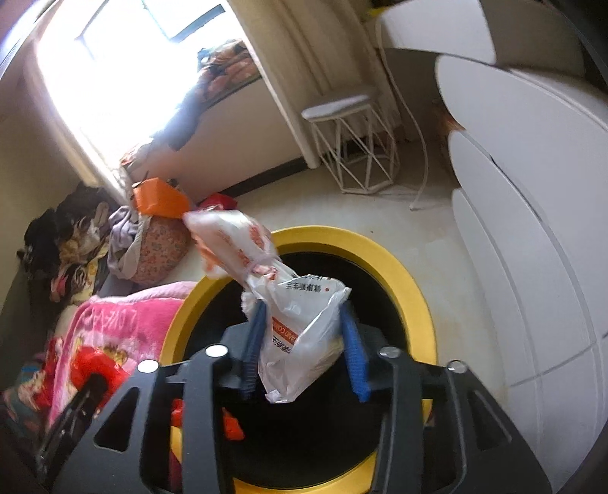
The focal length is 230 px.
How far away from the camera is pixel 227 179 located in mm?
1476

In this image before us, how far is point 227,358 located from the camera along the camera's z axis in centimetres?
7.4

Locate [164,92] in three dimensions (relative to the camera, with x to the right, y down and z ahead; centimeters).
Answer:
(-112.3, -127.4, 131.1)

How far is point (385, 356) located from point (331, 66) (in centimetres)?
117.8

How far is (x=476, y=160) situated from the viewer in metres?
0.370

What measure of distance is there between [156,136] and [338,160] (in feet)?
4.038

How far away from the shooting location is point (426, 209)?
31.87 inches

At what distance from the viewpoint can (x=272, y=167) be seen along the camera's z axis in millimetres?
1407

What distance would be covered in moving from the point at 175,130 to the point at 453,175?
1493mm

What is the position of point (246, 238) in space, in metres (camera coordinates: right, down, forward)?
(-0.034, -0.007, 0.139)

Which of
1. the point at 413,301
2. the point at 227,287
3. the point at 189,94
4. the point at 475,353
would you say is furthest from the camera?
the point at 189,94

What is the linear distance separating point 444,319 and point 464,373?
24.36 inches

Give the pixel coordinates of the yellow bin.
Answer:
(403, 266)

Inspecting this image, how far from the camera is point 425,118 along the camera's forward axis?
95.8 cm

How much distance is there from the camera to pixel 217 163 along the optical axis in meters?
1.376

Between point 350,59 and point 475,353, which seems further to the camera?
point 350,59

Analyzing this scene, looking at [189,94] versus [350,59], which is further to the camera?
[189,94]

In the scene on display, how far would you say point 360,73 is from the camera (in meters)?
0.844
